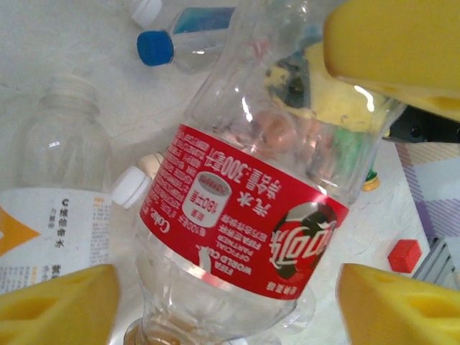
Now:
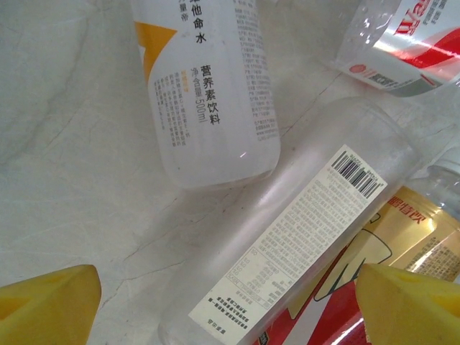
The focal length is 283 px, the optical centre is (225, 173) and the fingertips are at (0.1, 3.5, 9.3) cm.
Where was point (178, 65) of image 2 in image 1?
[32, 260]
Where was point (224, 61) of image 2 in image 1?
[74, 262]
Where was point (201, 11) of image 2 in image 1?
[66, 224]
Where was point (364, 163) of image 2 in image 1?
out of view
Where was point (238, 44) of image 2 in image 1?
[88, 250]
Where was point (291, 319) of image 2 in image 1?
out of view
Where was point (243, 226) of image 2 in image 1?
out of view
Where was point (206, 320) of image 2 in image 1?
out of view
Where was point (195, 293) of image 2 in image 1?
out of view
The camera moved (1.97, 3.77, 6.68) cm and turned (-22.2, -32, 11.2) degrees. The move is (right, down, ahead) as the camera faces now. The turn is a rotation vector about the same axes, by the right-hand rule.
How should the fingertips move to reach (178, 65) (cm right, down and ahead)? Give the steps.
Same point in image 1: (32, 260)
Lens distortion: small
Without the rotation = (32, 260) rotated by (22.2, 32, -11.2) degrees = (224, 156)
Disparity in y = 156 − 65 = 91 px
Pixels from centre = 156 − 173 = -17 px
Depth = (focal length × move down − pixels from centre × move ahead) ÷ disparity = (283 × 3.77 − (-17) × 6.68) ÷ 91 = (1066.91 − (-113.56)) ÷ 91 = 1180.47 ÷ 91 = 13.0 cm
Right of the camera = (x − centre x) × depth ÷ focal length = (178 − 225) × 13.0 ÷ 283 = -2.2 cm
Down from the camera = (y − centre y) × depth ÷ focal length = (65 − 173) × 13.0 ÷ 283 = -5.0 cm
Offset = (right, down, depth) − fingertips = (-2.2, -5.0, 13.0) − (0.1, 3.5, 9.3) = (-2.3, -8.5, 3.7) cm
Between the fingers? no
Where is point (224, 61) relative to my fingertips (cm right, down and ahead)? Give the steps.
Same point in image 1: (74, 262)
Lens distortion: small
Without the rotation = (74, 262) rotated by (22.2, 32, -11.2) degrees = (255, 153)
Disparity in y = 153 − 61 = 92 px
Pixels from centre = 153 − 173 = -20 px
Depth = (focal length × move down − pixels from centre × move ahead) ÷ disparity = (283 × 3.77 − (-20) × 6.68) ÷ 92 = (1066.91 − (-133.6)) ÷ 92 = 1200.51 ÷ 92 = 13.0 cm
Right of the camera = (x − centre x) × depth ÷ focal length = (224 − 225) × 13.0 ÷ 283 = 0.0 cm
Down from the camera = (y − centre y) × depth ÷ focal length = (61 − 173) × 13.0 ÷ 283 = -5.1 cm
Offset = (right, down, depth) − fingertips = (0.0, -5.1, 13.0) − (0.1, 3.5, 9.3) = (-0.1, -8.6, 3.7) cm
Between the fingers? no
